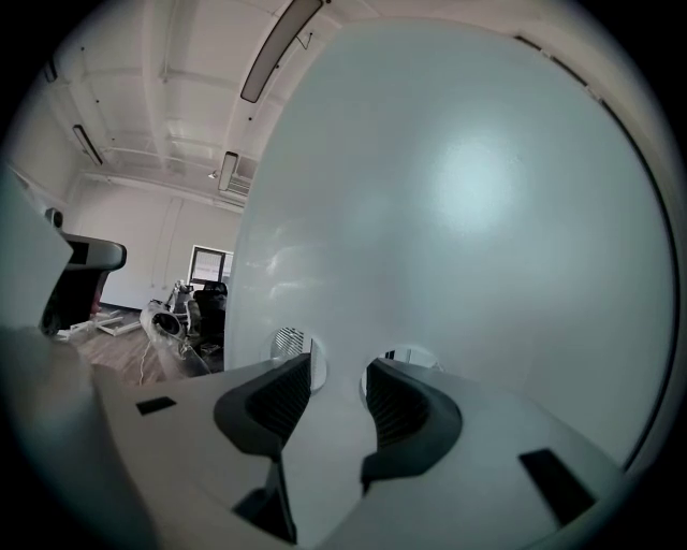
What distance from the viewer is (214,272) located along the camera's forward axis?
3.69 meters

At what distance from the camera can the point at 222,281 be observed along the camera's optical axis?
3.84 meters

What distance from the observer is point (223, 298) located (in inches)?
82.21

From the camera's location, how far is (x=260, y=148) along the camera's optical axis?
2.56 metres

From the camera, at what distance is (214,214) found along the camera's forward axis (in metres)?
3.35

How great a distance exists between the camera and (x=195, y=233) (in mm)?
3138

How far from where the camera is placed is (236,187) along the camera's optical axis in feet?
10.22

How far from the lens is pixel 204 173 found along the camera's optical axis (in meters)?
2.83

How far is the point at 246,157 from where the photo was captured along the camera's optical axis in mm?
2732

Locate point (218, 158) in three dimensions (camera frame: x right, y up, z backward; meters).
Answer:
(-2.704, 2.634, -2.591)
